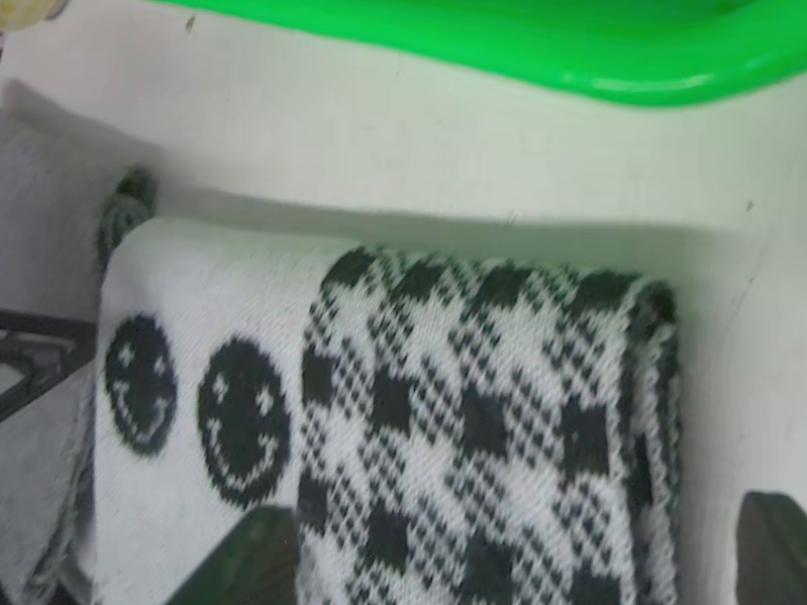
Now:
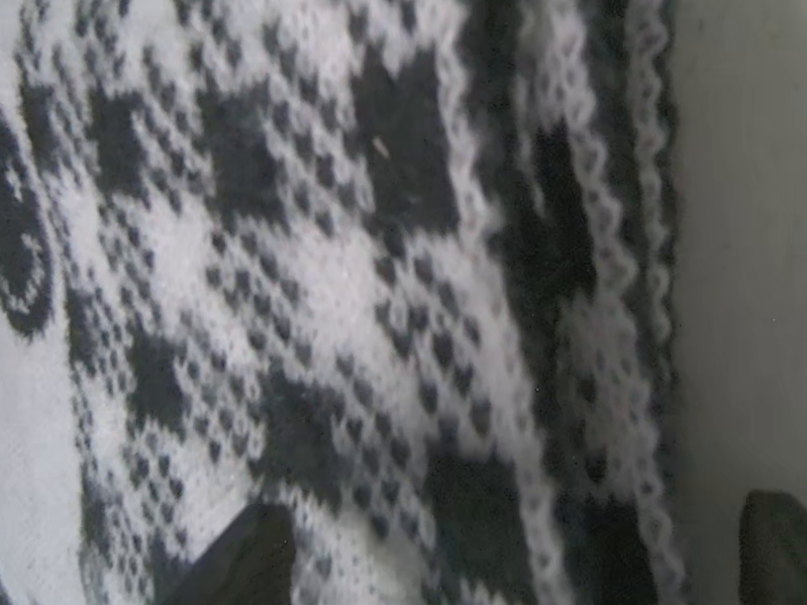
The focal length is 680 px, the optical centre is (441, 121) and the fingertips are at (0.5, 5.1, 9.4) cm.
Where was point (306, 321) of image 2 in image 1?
[506, 508]
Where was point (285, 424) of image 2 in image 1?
[484, 564]
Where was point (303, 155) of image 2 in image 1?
[526, 430]
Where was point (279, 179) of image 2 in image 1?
[508, 438]
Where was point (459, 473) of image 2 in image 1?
[590, 584]
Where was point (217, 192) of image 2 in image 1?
[463, 438]
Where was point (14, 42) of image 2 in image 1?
[305, 325]
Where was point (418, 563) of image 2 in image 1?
out of view
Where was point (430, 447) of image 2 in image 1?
[575, 573]
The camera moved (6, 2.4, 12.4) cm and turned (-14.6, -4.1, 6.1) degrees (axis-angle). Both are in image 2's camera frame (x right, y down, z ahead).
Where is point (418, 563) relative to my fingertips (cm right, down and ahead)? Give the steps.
Match in image 1: out of view, so can't triangulate
Depth by eye ~ 9.3 cm
Right of the camera ~ -0.3 cm
Down from the camera ~ 5.6 cm
From the fingertips = (right, down, depth) - fingertips = (-0.3, 5.6, 9.3) - (0.5, 5.1, 9.4) = (-0.8, 0.5, -0.1) cm
Would closing now pinch that exact spot? yes
